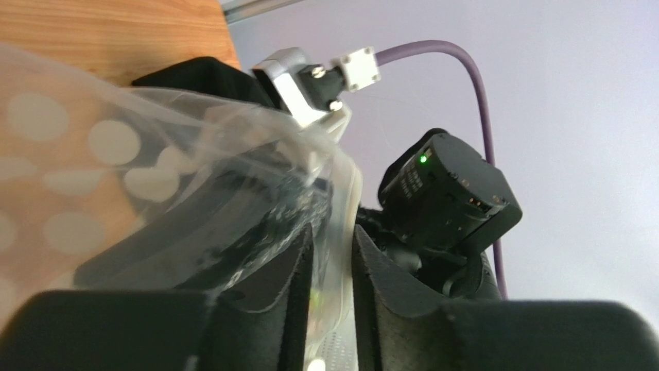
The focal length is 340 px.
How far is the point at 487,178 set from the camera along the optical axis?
187 mm

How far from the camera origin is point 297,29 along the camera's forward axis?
0.641 metres

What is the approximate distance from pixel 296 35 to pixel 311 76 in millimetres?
530

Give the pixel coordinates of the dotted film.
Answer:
(116, 147)

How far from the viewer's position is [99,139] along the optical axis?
0.268 m

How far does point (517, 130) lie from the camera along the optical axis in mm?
659

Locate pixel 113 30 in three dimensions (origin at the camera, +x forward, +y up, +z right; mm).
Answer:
(337, 162, -225)

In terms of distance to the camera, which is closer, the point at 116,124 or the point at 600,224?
the point at 116,124

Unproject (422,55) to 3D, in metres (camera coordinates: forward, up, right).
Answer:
(0.633, 0.252, 0.168)

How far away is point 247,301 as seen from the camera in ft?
0.231

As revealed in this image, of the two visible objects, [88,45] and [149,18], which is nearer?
[88,45]

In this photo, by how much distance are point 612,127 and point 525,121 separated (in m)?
0.159

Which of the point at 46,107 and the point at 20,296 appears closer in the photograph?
the point at 20,296

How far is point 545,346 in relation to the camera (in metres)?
0.031

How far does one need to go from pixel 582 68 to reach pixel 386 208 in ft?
2.032

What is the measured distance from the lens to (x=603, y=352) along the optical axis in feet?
0.100

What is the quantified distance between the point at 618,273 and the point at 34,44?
1.049 meters

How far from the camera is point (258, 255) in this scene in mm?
161
